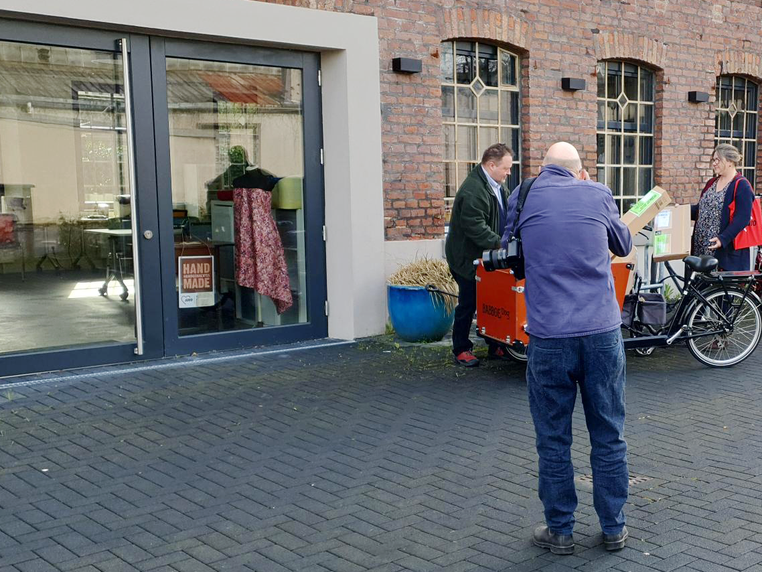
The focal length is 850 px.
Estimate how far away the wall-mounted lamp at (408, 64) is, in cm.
876.6
